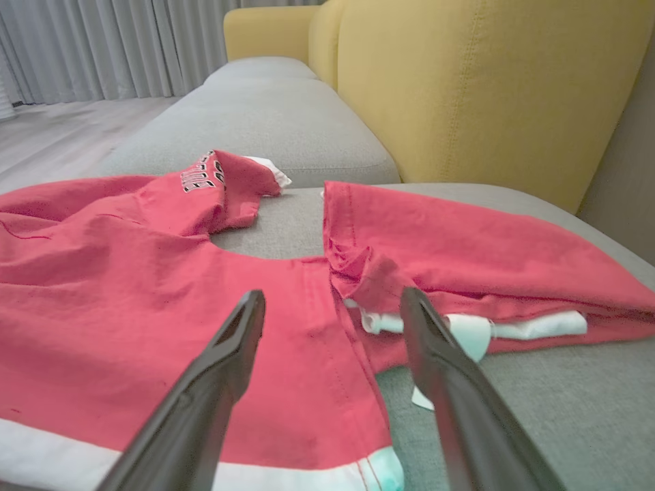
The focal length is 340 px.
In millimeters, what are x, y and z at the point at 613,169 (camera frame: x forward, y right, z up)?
(562, 480, 128)

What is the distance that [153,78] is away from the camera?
317.2 cm

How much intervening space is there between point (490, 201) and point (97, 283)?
15.72 inches

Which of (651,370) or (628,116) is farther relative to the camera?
(628,116)

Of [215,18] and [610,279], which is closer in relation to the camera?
[610,279]

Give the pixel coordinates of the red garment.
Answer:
[61,287]

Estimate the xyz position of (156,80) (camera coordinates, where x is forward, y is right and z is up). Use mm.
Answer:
(3188, -1573, 1521)

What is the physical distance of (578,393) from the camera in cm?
16.7

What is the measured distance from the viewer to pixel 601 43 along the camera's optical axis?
1.525 feet

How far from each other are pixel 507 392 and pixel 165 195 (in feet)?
0.960

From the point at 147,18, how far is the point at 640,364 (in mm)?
3824

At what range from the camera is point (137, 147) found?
61.9 cm

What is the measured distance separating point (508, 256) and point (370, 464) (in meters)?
0.161

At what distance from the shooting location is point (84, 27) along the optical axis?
9.562 ft

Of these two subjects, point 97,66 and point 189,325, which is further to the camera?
point 97,66

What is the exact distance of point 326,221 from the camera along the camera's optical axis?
0.824ft

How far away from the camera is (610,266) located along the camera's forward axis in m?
0.223

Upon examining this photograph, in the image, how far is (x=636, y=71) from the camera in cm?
49.2
